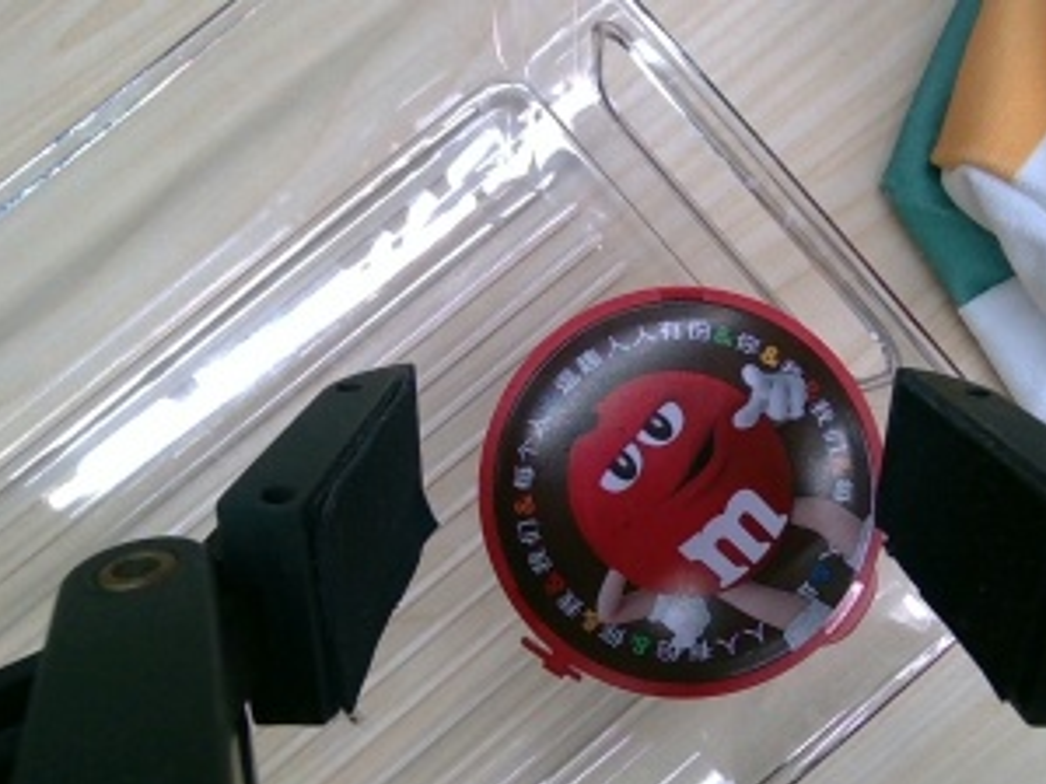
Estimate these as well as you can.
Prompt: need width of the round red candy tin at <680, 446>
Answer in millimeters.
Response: 60mm

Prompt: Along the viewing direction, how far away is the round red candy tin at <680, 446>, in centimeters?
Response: 11.8cm

